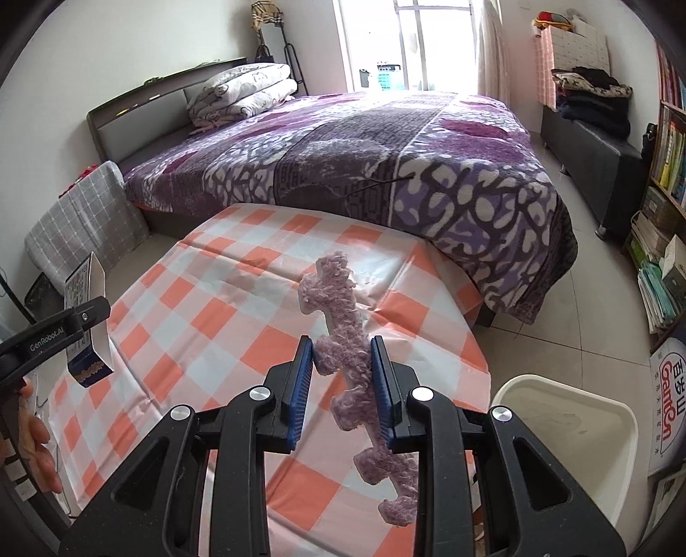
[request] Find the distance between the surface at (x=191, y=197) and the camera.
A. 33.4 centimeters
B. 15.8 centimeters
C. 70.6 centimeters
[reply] C.
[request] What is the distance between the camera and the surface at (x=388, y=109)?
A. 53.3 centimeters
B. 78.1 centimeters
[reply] B.
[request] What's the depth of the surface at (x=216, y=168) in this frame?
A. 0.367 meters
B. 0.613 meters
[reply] B.
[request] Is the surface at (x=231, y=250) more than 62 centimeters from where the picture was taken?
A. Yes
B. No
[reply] B.
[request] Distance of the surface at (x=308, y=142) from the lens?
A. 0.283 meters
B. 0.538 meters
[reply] B.
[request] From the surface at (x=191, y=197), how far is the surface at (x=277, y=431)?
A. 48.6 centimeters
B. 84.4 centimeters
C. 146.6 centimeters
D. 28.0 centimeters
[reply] B.
